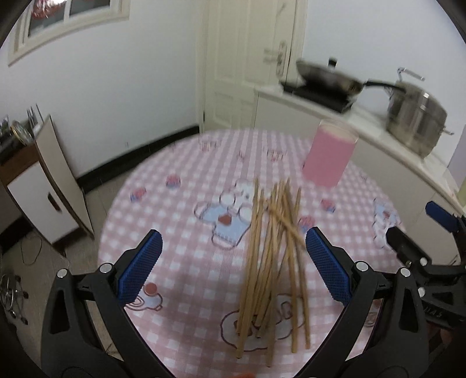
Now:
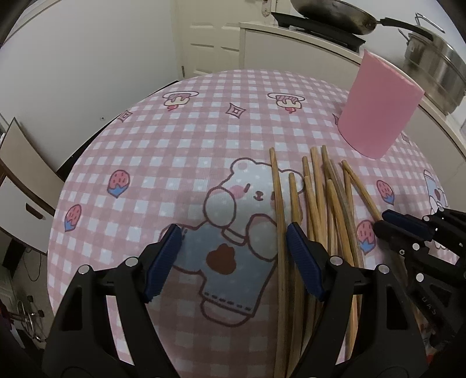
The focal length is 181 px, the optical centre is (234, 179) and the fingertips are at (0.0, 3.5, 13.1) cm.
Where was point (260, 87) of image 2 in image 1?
[259, 144]
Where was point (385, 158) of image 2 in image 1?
[335, 188]
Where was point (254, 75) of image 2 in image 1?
[257, 136]
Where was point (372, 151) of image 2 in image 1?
[322, 183]
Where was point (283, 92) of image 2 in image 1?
[273, 148]
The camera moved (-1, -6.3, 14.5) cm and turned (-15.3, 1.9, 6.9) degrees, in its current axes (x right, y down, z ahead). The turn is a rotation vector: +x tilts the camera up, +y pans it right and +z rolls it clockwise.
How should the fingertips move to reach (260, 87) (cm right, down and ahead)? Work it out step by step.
Same point in image 1: (259, 144)
Lens distortion: too large to triangulate
Depth ≈ 24.2 cm
Right of the camera ≈ 3.8 cm
Down from the camera ≈ -13.7 cm
From the fingertips = (right, down, depth) - fingertips = (3.8, -13.7, 24.2) - (0.0, 3.5, 13.1) = (3.8, -17.2, 11.1) cm
Between the fingers? no
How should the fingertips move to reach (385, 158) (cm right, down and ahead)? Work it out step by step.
Same point in image 1: (335, 188)
Lens distortion: too large to triangulate
Depth ≈ 17.1 cm
Right of the camera ≈ 19.4 cm
Down from the camera ≈ -2.7 cm
From the fingertips = (right, down, depth) - fingertips = (19.4, -2.7, 17.1) - (0.0, 3.5, 13.1) = (19.4, -6.2, 4.0) cm
Between the fingers? no
